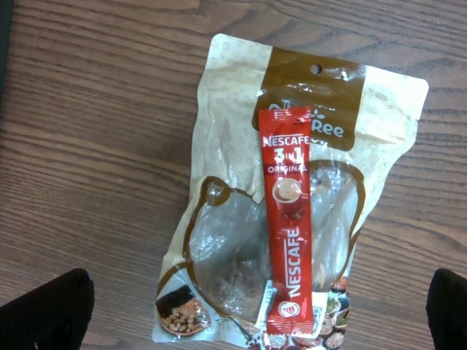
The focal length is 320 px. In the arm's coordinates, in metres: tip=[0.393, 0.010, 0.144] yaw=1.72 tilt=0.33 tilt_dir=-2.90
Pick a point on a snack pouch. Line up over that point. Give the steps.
Snack pouch: pixel (363, 100)
Where the gripper would land: (260, 202)
Gap right in the image ≈ 0.070 m
Gap up in the image ≈ 0.069 m
Image right, in the arm's axes = (cos(yaw), sin(yaw)) = (cos(1.72), sin(1.72)) = (-0.149, 0.989)
Image up, in the arm's axes = (-sin(yaw), cos(yaw)) = (-0.989, -0.149)
Move = gap right × image right + gap up × image up = 0.070 × (-0.149, 0.989) + 0.069 × (-0.989, -0.149) = (-0.079, 0.059) m
New position = tip + move = (0.393, 0.010) + (-0.079, 0.059) = (0.314, 0.069) m
Distance to move = √((-0.079)² + 0.059²) = 0.099 m
Lined up to begin with (within 0.02 m)? 0.099 ≥ 0.02, so no
